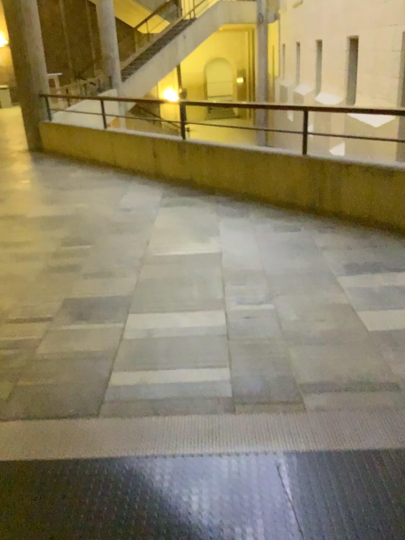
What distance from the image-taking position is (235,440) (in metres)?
2.03

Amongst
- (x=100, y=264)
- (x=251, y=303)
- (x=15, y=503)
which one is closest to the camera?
(x=15, y=503)

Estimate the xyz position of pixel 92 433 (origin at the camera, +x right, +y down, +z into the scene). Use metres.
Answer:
(-0.45, 0.66, 2.08)

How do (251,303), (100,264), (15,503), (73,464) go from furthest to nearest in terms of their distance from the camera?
(100,264) → (251,303) → (73,464) → (15,503)

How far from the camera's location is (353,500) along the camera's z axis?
1710mm

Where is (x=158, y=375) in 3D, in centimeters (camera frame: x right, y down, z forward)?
(-21, 51, 248)

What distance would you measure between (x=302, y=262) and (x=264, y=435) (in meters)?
1.83

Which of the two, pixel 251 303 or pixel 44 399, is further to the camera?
pixel 251 303

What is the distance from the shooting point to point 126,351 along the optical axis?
8.85 feet

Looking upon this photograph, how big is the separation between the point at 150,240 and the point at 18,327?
4.94 feet

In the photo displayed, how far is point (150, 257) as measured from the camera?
12.8ft

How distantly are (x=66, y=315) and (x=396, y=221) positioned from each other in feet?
8.93

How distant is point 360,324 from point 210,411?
1.08 m

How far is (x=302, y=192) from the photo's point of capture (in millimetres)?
4884

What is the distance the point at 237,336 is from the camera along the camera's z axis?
2776 millimetres

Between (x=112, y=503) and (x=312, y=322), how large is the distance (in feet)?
5.07

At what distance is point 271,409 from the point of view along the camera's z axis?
7.24 feet

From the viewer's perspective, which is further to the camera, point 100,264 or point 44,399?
point 100,264

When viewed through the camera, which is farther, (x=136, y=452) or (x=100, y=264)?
(x=100, y=264)

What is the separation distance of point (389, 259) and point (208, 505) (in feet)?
8.07

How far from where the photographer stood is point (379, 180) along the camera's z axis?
429 cm

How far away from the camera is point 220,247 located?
13.1ft

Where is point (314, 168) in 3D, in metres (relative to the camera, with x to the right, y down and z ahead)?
(1.03, -0.93, 4.77)
